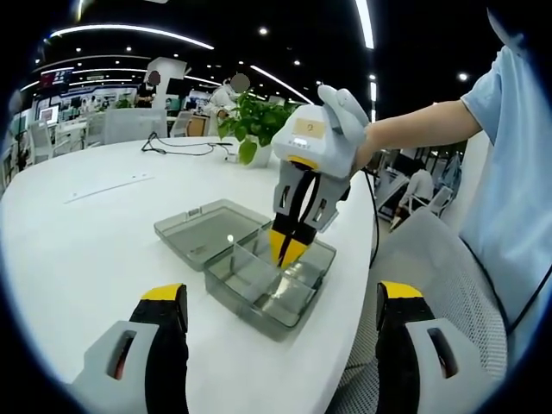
<question>How long would a straight line from pixel (246,67) to pixel (186,125) be in metres?</question>
<answer>about 3.050 m</answer>
<question>Tell me the distance from the viewpoint to pixel (360,79). [metres]</question>
<answer>about 3.335 m</answer>
<question>Looking at this photo, what's the depth of pixel (321,129) in metres?</question>
<answer>about 0.126 m</answer>
<question>distance camera pixel (183,313)
[metres]</question>
<answer>about 0.078 m</answer>
<question>For this image, is pixel (246,67) less than 2 m away from the camera?</question>
<answer>no</answer>
